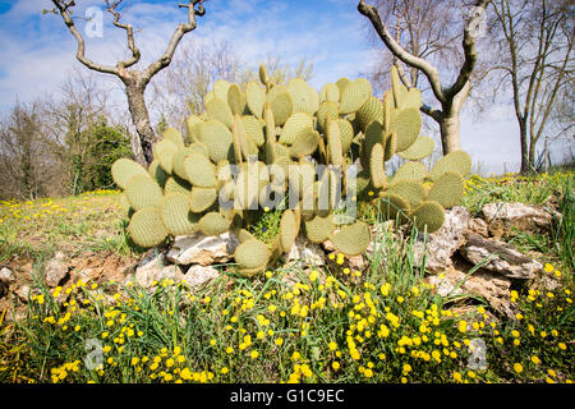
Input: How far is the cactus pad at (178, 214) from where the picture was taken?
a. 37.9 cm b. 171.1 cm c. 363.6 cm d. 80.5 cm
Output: b
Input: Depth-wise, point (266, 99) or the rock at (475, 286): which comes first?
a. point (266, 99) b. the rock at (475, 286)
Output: b
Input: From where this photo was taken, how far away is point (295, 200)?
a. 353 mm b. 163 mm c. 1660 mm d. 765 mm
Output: c
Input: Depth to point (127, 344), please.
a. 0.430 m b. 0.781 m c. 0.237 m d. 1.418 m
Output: d
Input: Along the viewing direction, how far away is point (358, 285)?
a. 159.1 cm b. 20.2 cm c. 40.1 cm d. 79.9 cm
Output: a
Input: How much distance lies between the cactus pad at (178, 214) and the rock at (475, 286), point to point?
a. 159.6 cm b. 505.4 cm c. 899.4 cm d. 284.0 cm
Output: a
